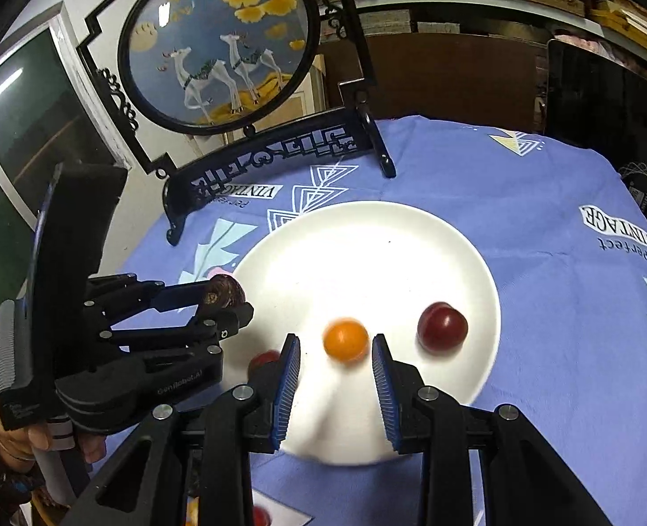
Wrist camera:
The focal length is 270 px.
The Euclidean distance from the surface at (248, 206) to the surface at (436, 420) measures 412 mm.
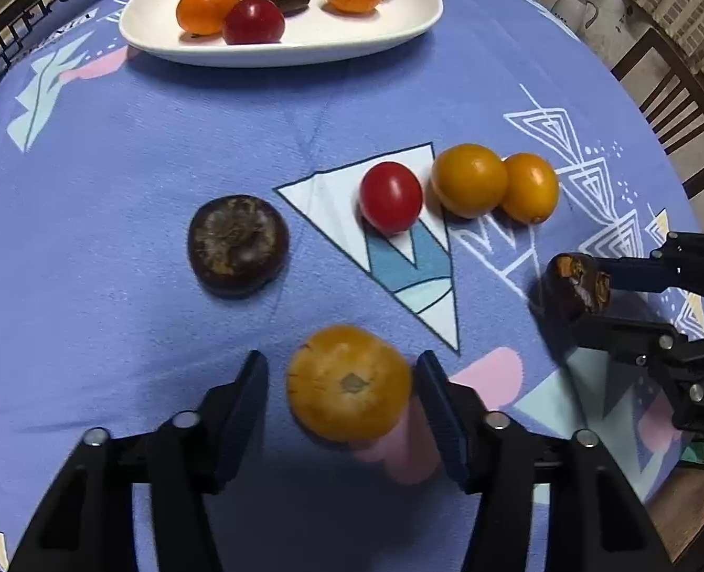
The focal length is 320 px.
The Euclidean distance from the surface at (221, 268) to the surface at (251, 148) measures 72 mm.
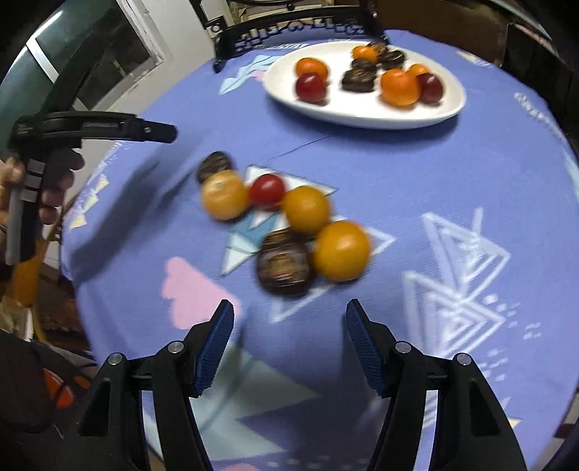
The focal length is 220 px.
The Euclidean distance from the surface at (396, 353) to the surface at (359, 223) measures 108 mm.
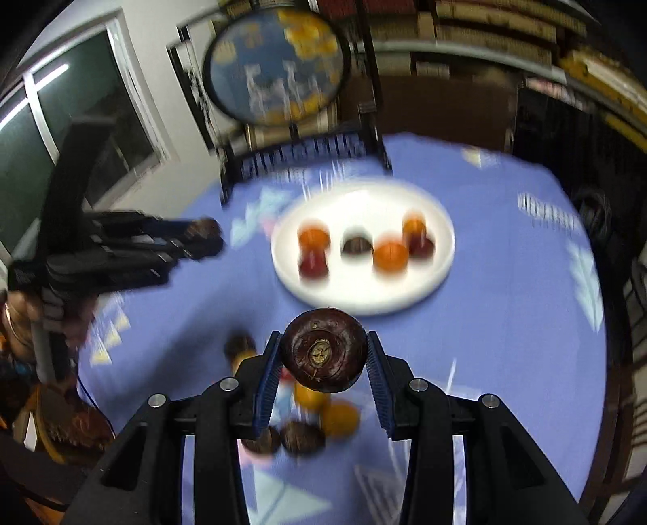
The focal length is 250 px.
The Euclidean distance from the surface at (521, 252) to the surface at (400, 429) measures 358 mm.
